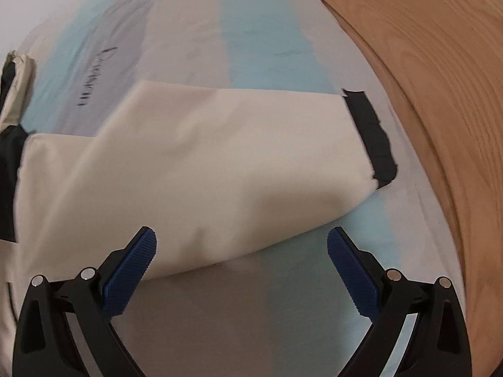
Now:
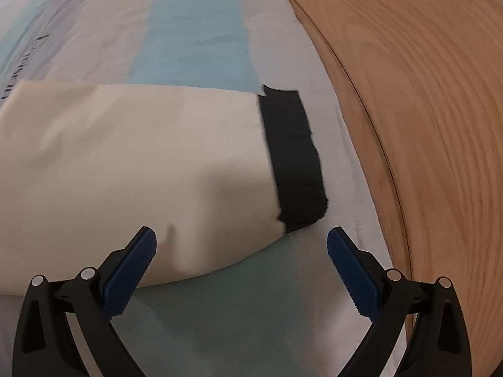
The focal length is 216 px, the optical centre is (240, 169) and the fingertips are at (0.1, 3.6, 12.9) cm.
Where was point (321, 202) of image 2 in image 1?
[392, 168]
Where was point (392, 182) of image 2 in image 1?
[435, 153]
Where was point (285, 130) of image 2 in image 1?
[364, 120]
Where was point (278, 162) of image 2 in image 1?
[366, 142]
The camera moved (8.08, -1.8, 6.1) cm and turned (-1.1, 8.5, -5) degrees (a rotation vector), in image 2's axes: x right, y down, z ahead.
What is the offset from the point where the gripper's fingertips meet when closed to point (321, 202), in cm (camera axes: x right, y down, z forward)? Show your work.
In image 1: (392, 168)
Lens distortion: too large to triangulate
Estimated depth ≈ 17.3 cm
Right of the camera ≈ 6.9 cm
Down from the camera ≈ 2.8 cm
Offset = (right, down, depth) - fingertips = (6.9, 2.8, 17.3) - (0.1, 3.6, 12.9) = (6.8, -0.8, 4.4) cm
Between the fingers? no
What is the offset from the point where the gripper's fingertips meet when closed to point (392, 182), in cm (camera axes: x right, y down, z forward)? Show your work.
In image 1: (435, 153)
Lens distortion: too large to triangulate
Estimated depth ≈ 18.2 cm
Right of the camera ≈ 15.7 cm
Down from the camera ≈ 1.3 cm
Offset = (right, down, depth) - fingertips = (15.7, 1.3, 18.2) - (0.1, 3.6, 12.9) = (15.6, -2.3, 5.3) cm
Between the fingers? no
